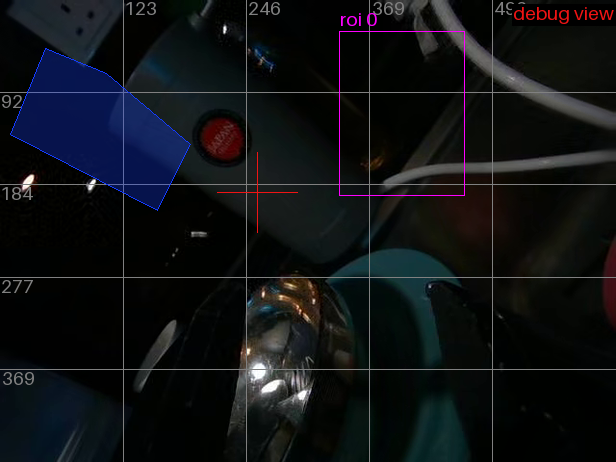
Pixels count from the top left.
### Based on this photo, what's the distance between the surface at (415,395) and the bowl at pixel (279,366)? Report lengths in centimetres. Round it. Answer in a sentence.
The distance from the surface at (415,395) to the bowl at pixel (279,366) is 9cm.

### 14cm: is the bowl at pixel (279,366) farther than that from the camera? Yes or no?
Yes.

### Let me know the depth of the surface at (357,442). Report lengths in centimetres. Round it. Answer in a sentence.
The distance between the lens and the surface at (357,442) is 19cm.

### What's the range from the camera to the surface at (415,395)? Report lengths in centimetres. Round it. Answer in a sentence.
The surface at (415,395) is at a depth of 20cm.

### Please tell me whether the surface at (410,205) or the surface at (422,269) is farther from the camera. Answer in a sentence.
Out of the surface at (410,205) and the surface at (422,269), the one further from the camera is the surface at (410,205).

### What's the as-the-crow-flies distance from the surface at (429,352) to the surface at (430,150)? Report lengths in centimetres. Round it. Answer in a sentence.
In the real scene, the surface at (429,352) and the surface at (430,150) are separated by 25cm, point to point.

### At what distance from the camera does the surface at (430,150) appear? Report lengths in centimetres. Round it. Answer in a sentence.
Relative to the camera, the surface at (430,150) sits at a depth of 40cm.

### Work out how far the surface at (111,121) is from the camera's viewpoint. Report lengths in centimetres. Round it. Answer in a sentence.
The surface at (111,121) lies at roughly 32cm from the camera.

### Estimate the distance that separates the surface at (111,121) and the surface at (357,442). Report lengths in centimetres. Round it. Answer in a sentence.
Between the surface at (111,121) and the surface at (357,442), the distance is 30cm.

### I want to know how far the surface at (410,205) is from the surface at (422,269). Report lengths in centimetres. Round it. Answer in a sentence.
Between the surface at (410,205) and the surface at (422,269), the distance is 16cm.

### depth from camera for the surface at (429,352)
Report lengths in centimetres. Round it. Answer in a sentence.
The surface at (429,352) is at a depth of 20cm.

